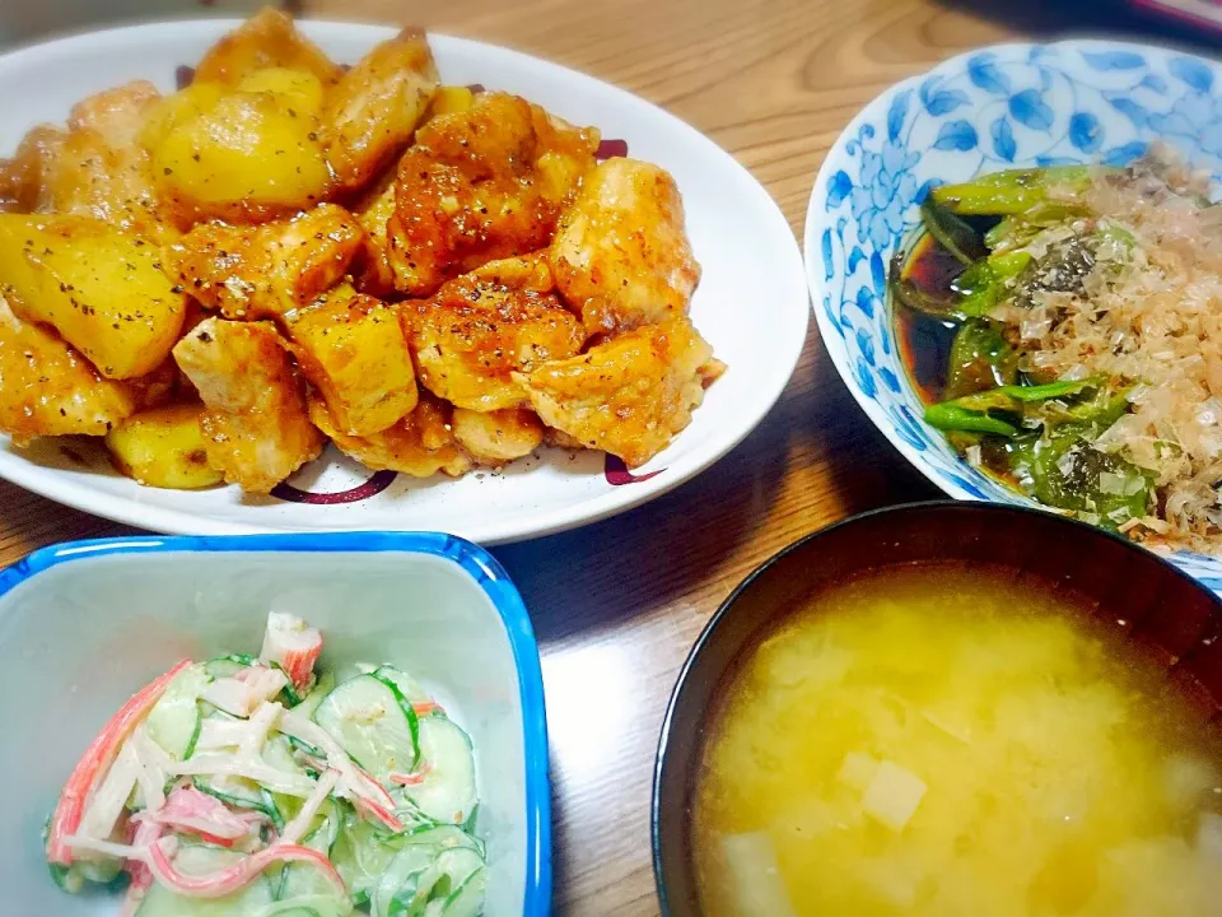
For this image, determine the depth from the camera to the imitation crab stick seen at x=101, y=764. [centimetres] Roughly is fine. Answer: Its depth is about 24 cm.
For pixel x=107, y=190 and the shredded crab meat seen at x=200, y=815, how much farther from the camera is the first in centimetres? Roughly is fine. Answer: The gap is 8 cm.
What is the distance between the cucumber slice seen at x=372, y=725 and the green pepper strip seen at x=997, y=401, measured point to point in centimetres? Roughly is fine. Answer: 17 cm
